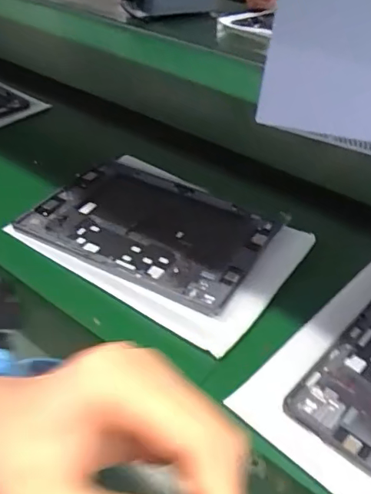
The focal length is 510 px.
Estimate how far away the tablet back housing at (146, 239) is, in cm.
56.0
